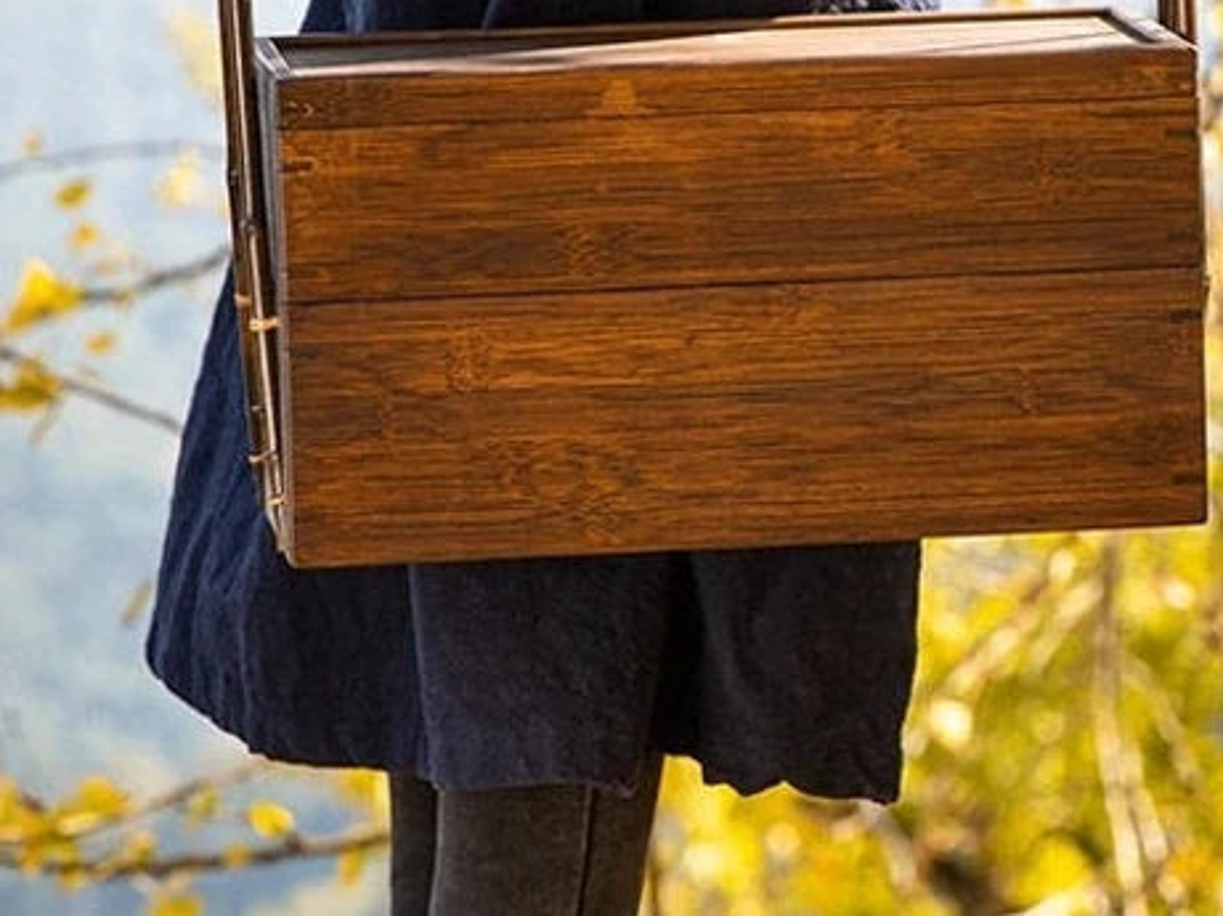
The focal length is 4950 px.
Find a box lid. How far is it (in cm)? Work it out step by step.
Pixel: (720, 62)
Edge pixels: (266, 78), (1189, 54)
Size in the image = √((1189 − 266)² + (78 − 54)²) = 923 px
True size ≈ 35.4 cm
Depth = focal length × true size / size in the image = 4950 × 35.4 / 923 = 189.8 cm
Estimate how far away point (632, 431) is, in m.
1.908
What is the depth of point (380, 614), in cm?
203.9
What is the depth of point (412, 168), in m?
1.871
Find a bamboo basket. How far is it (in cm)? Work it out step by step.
Pixel: (720, 256)
Edge pixels: (234, 256), (1197, 248)
Size in the image = √((1197 − 234)² + (256 − 248)²) = 963 px
True size ≈ 37.1 cm
Depth = focal length × true size / size in the image = 4950 × 37.1 / 963 = 190.7 cm
